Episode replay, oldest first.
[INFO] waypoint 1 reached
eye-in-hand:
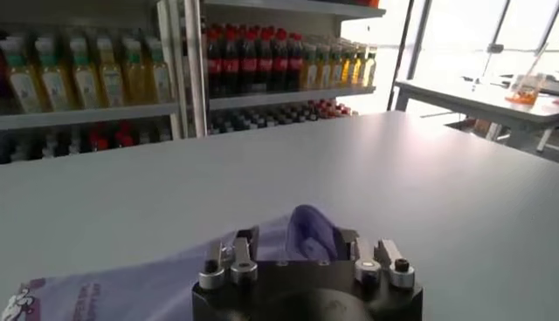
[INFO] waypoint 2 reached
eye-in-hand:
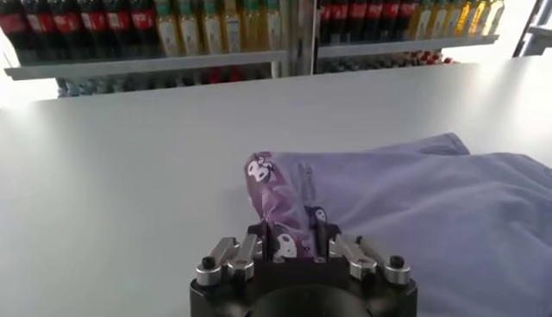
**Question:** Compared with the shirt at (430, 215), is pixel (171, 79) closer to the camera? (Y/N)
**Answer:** N

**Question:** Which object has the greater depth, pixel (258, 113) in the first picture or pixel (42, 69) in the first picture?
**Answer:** I'd go with pixel (258, 113) in the first picture.

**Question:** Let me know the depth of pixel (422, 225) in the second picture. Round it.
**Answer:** Pixel (422, 225) in the second picture sits about 24 centimetres away.

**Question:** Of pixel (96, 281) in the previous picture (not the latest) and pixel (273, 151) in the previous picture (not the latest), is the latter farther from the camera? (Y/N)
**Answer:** Y

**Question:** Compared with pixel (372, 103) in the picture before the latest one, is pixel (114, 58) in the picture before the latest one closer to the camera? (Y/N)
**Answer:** Y

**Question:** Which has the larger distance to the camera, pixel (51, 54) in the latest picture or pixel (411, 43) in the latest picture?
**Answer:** The farther one is pixel (411, 43) in the latest picture.

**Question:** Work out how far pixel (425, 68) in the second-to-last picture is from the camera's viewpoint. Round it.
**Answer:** The camera is 228 centimetres from pixel (425, 68) in the second-to-last picture.

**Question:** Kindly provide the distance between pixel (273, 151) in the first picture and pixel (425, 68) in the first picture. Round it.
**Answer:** 223 centimetres

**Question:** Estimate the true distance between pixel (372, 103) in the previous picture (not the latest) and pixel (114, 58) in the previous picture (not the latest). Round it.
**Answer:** Approximately 154 centimetres.

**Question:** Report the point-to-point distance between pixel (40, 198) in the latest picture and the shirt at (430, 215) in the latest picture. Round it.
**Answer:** Around 37 centimetres, point to point.

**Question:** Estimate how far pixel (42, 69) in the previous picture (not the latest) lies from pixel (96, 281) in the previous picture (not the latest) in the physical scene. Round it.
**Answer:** I get 82 centimetres.

